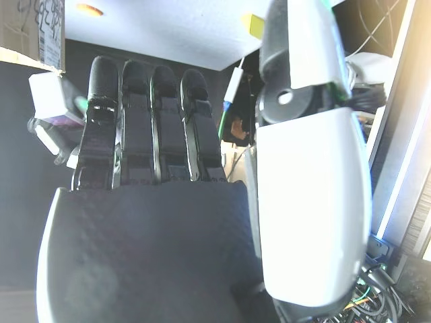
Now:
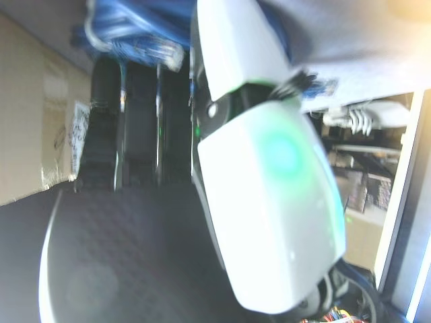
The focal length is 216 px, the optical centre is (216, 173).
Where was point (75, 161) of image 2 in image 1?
[42, 45]
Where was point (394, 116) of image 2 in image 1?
[377, 72]
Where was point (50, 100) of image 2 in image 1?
out of view
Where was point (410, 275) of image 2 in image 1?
[382, 197]
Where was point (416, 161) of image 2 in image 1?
[399, 87]
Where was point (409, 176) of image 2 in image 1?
[391, 103]
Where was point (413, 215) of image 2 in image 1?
[390, 140]
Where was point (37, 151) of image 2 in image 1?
out of view
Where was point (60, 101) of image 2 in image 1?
out of view
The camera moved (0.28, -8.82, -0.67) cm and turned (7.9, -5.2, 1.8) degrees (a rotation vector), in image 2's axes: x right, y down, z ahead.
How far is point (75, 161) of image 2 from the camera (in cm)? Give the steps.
Match in image 1: (42, 45)
Lens distortion: too large to triangulate
Depth by eye: about 26.7 cm
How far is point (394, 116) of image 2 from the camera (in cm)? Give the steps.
Match in image 1: (377, 72)
Lens distortion: too large to triangulate
Depth by eye: about 82.4 cm
